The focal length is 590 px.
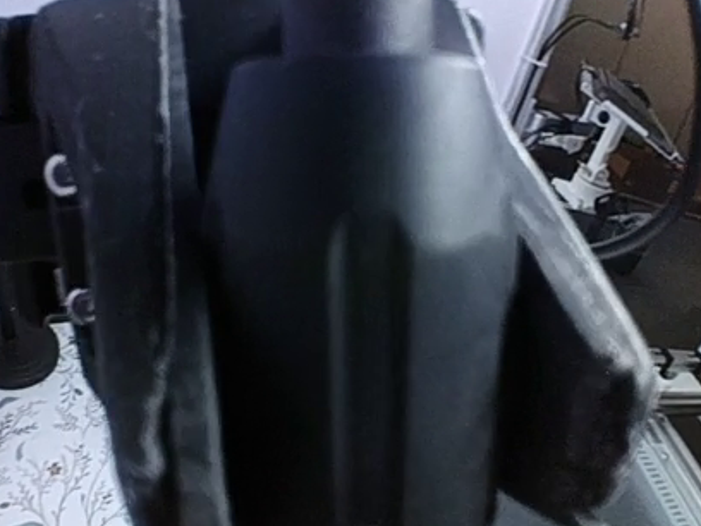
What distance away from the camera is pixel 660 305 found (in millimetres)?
2867

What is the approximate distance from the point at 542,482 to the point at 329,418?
2.1cm

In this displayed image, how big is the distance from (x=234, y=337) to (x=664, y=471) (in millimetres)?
835

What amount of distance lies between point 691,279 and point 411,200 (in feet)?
12.72

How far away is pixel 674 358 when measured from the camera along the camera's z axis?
0.94 metres

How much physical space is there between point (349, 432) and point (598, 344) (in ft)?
0.07

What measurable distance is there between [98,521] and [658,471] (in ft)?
2.25

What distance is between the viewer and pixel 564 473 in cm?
4.8

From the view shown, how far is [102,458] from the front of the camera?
0.50 metres

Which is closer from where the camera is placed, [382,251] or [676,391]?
[382,251]

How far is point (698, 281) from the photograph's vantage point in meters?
3.28

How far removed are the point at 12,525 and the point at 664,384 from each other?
91.5cm

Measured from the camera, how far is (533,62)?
82.0 centimetres

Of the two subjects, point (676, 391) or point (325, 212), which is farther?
point (676, 391)

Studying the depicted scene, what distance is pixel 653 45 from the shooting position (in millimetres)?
3274

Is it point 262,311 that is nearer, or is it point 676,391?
point 262,311

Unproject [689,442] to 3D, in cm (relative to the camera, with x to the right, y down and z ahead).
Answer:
(51.6, 28.3, 76.9)

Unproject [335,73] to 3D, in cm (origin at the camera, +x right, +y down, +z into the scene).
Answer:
(-0.1, -1.5, 4.6)

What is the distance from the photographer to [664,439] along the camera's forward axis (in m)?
0.76

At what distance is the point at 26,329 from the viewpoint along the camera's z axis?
0.59m

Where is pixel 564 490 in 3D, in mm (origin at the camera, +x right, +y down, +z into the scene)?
(19, 21, 49)
